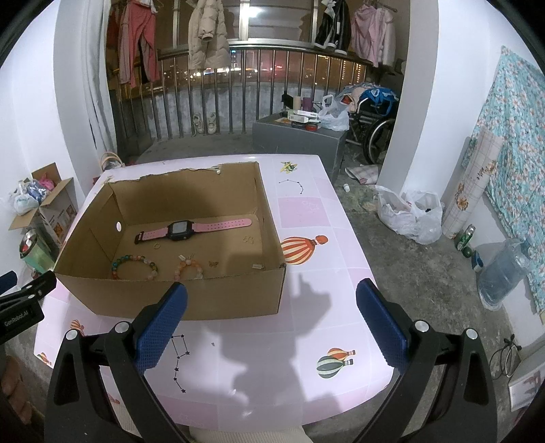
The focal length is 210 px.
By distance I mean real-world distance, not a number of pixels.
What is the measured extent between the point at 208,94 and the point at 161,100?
55.2 cm

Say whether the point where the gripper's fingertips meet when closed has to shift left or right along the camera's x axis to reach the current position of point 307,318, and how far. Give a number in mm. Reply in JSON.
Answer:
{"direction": "right", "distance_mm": 50}

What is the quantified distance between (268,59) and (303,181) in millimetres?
1951

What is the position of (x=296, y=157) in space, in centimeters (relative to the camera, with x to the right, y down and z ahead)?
(8.4, -21.2, 62.0)

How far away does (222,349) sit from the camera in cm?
22.8

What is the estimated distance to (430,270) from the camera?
2.898 ft

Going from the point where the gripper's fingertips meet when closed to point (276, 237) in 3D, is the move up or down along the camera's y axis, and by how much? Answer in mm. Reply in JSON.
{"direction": "up", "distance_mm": 25}

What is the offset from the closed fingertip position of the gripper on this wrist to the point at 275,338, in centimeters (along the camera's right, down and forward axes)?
(0.6, 10.9, 11.4)

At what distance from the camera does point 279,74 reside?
5.830 feet

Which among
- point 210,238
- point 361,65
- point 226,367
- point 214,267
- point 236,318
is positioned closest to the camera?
point 226,367

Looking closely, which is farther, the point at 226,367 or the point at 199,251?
the point at 199,251

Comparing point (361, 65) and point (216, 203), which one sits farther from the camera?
point (361, 65)

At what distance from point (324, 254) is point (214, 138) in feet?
6.758

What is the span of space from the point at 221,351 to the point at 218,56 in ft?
6.271

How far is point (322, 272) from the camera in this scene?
320 mm

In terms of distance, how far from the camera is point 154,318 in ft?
0.228

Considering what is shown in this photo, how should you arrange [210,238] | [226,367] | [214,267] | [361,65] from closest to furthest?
1. [226,367]
2. [214,267]
3. [210,238]
4. [361,65]

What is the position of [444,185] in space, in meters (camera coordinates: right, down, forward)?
(1.248, -0.292, 1.095)

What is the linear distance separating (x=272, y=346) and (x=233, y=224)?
23.4cm

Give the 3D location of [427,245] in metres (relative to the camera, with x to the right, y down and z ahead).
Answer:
(0.968, 0.116, 1.019)

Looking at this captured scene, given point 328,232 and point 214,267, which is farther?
point 328,232

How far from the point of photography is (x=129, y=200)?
34.6 centimetres

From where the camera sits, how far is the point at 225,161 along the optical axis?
0.602 metres

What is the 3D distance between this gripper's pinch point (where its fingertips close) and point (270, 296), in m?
0.108

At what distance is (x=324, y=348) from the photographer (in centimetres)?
23.2

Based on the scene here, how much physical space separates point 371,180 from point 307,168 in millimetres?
1099

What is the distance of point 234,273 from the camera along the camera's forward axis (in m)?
0.317
